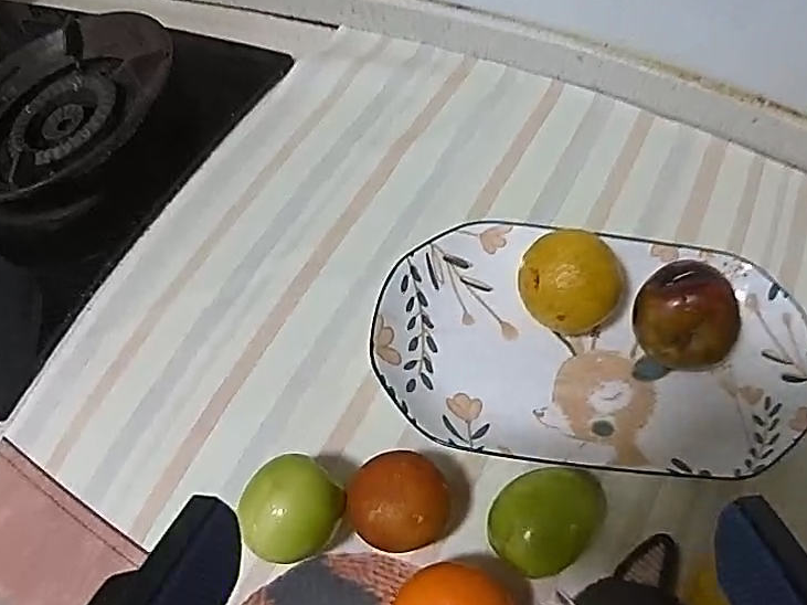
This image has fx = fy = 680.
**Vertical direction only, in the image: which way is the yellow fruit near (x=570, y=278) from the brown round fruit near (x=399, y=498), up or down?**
Up

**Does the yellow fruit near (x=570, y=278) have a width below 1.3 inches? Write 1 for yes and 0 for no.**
0

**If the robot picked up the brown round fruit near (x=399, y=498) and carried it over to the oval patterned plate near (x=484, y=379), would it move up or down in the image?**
Up

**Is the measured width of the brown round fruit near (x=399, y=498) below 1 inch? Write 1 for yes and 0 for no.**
0

